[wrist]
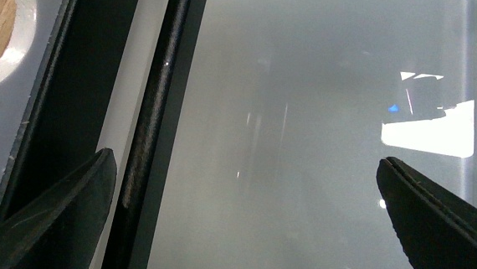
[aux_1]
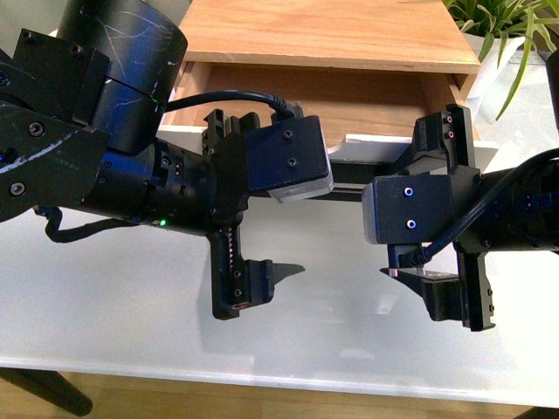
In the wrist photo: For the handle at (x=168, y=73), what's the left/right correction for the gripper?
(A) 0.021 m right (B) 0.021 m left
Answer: B
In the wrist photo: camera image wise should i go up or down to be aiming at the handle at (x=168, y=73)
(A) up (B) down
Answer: A
